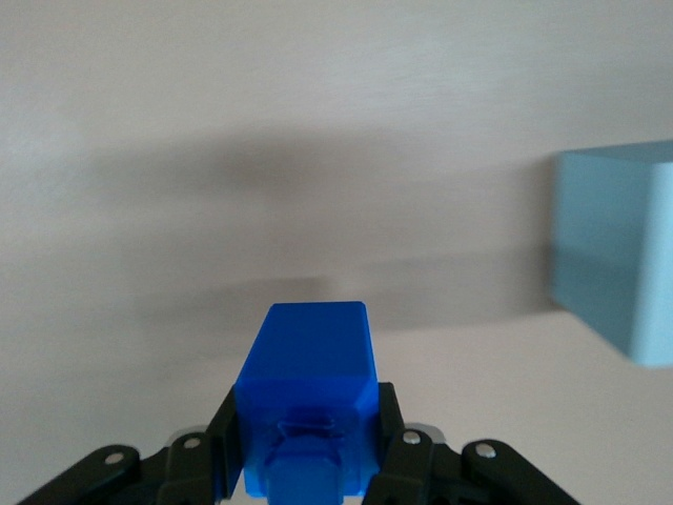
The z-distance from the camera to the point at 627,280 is 17.7 centimeters.
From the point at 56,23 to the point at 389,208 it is 20.3 centimeters.
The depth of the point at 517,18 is 20.9 centimeters.
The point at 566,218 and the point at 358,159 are 12.0 centimeters apart.
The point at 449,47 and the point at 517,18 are 3.7 centimeters apart.
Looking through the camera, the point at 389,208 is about 24.0 centimeters away.
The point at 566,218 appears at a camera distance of 22.3 centimeters.
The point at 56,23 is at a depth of 21.0 centimeters.
